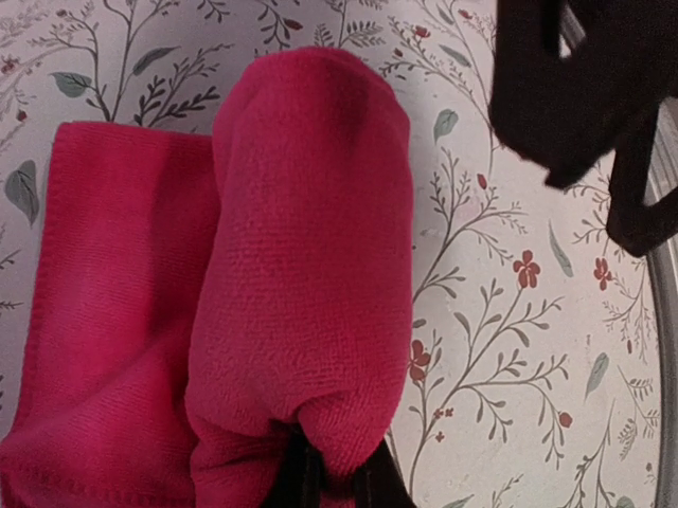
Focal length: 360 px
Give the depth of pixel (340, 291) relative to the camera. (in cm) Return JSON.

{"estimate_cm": 6.7}

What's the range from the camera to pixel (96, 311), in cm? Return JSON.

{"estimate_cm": 9.6}

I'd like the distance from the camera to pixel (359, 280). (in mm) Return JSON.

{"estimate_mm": 69}

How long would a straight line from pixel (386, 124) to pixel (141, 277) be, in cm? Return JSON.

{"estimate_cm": 8.7}

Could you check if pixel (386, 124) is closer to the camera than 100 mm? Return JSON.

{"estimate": true}

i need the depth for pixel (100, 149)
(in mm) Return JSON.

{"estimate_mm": 105}

